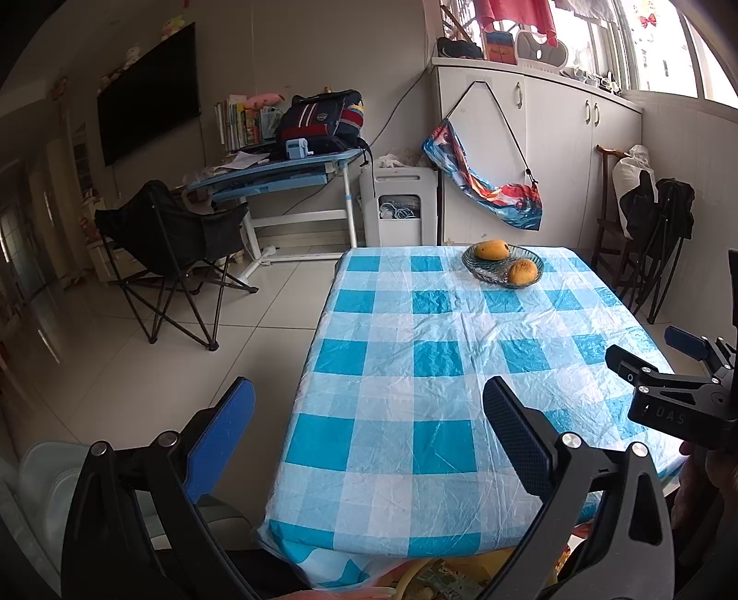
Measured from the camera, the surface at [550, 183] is 107.8 cm away.
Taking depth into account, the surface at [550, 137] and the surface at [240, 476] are 171.9 cm apart.
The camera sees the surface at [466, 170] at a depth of 107.6 cm.
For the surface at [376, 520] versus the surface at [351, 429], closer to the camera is the surface at [376, 520].
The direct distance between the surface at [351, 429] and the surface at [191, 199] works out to 153.6 cm.
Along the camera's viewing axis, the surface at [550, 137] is 95.2 cm out.
